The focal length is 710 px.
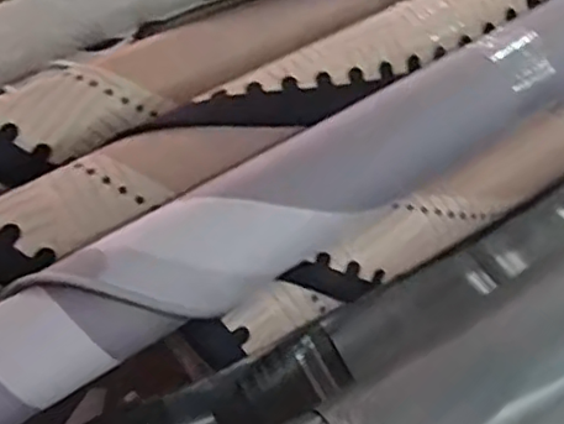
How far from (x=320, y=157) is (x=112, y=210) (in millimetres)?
207

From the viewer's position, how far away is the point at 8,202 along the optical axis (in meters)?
0.702

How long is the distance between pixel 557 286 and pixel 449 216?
0.160 metres

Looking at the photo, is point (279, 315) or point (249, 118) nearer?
point (279, 315)

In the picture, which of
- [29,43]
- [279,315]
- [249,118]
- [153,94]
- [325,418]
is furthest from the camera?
[29,43]

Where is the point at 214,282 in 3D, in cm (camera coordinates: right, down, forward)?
(-5.5, 5.8, 59.0)

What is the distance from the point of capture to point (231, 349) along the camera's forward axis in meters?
0.638

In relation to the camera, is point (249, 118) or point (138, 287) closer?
point (138, 287)

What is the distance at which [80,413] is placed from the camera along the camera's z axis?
1.581 meters

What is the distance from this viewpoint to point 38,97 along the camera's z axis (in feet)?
2.594

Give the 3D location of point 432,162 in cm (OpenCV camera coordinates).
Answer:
(14.8, -4.8, 68.6)

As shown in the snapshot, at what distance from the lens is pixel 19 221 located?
0.675 meters

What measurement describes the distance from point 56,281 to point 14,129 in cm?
28.1

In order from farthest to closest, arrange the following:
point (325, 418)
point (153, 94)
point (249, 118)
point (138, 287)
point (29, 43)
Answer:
point (29, 43)
point (153, 94)
point (249, 118)
point (138, 287)
point (325, 418)

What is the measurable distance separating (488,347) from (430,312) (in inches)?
5.79

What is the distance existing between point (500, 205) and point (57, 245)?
442 millimetres

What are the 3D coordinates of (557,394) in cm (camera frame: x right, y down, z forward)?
(20.7, 13.8, 50.8)

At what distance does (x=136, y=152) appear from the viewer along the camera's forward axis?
2.410ft

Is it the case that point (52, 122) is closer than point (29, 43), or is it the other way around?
point (52, 122)

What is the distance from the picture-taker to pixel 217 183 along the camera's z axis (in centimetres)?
63.2

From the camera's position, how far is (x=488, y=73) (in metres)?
0.707

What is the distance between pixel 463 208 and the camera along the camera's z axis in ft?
2.331

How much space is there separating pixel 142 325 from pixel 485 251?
0.353m
